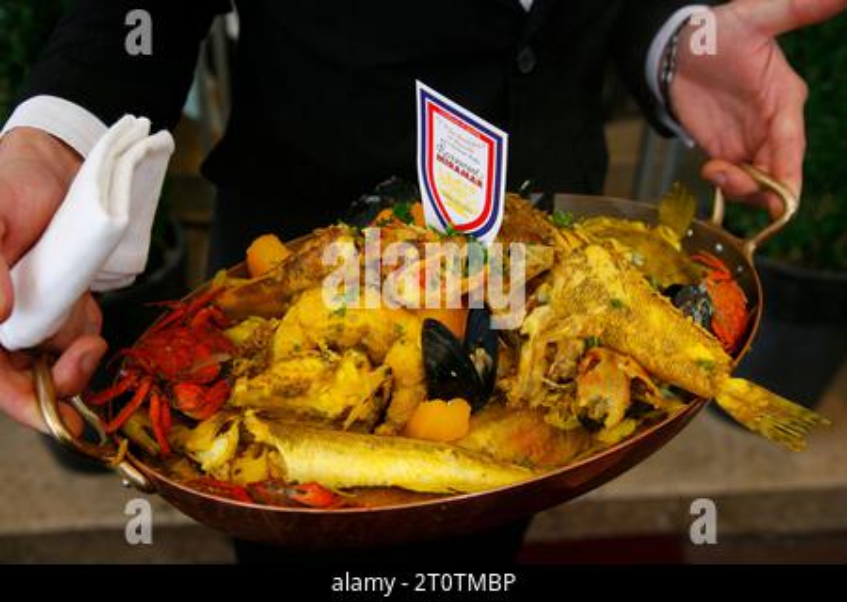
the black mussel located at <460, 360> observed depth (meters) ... 0.847
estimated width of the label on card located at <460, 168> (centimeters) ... 6.6
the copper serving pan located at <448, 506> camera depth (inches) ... 32.3
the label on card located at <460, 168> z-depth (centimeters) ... 90.5
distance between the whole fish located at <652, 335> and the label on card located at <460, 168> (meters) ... 0.186
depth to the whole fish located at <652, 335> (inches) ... 34.9
